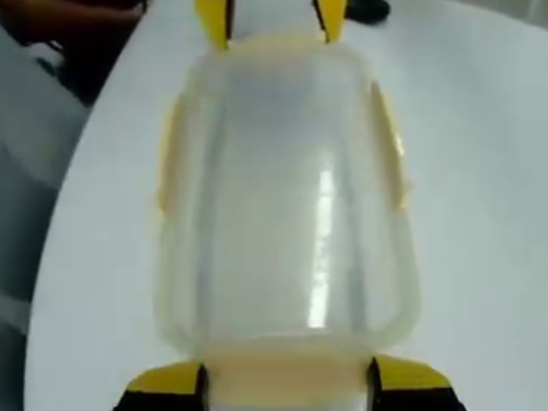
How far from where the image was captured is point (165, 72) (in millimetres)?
315

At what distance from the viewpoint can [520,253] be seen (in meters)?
0.219

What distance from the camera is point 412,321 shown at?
198mm

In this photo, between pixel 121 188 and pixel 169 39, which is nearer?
pixel 121 188

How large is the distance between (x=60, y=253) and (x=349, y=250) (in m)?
0.222

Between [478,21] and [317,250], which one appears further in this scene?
[478,21]

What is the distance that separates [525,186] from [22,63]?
487 mm

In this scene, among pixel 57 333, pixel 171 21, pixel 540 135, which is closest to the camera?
pixel 57 333

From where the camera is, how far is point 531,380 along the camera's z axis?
171 mm

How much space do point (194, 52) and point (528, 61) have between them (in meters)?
0.458

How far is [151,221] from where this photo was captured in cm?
23.9

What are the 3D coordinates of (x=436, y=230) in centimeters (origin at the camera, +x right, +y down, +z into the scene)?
(12.3, 1.9, 23.2)

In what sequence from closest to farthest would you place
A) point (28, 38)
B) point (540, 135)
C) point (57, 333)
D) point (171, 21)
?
point (57, 333)
point (540, 135)
point (171, 21)
point (28, 38)

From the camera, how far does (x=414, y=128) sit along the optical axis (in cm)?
27.6

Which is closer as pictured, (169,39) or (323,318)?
(323,318)

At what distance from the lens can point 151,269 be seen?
0.222 meters

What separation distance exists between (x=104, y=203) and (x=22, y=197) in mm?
86

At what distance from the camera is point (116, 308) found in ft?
0.685

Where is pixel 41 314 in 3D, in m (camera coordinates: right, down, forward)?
(-0.183, 0.086, 0.204)

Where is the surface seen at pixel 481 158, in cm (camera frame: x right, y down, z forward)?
(19.1, -4.3, 26.2)

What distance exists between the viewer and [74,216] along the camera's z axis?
0.241 meters

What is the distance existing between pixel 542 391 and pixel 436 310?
129 millimetres

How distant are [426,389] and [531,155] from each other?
30.9 centimetres
